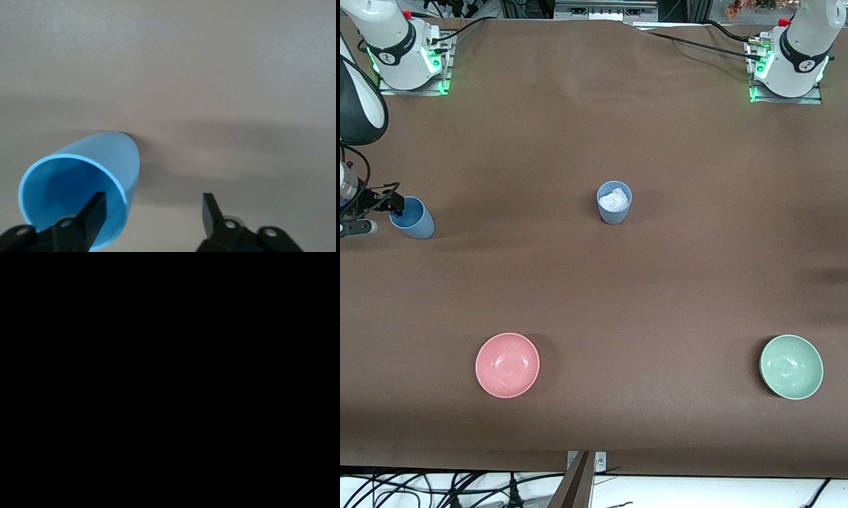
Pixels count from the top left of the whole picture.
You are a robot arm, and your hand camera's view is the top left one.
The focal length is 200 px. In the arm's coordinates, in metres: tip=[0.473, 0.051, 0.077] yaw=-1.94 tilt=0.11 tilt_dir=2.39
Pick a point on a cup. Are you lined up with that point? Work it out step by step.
Cup: pixel (84, 189)
Where the gripper would land: (162, 162)
Error right in the picture ~ -0.075 m
Error up in the picture ~ -0.011 m
Picture right, in the arm's axes = (cos(yaw), sin(yaw)) = (cos(-1.94), sin(-1.94)) = (-0.361, -0.933)
Picture up, in the arm's axes = (-sin(yaw), cos(yaw)) = (0.933, -0.361)
Move = error right * picture right + error up * picture up = -0.075 * (-0.361, -0.933) + (-0.011) * (0.933, -0.361) = (0.017, 0.074) m
Goal = tip + move = (0.473, 0.051) + (0.017, 0.074) = (0.490, 0.125) m
Distance to move = sqrt(0.017**2 + 0.074**2) = 0.076 m
Lined up (within 0.02 m)? 0.076 >= 0.02, so no
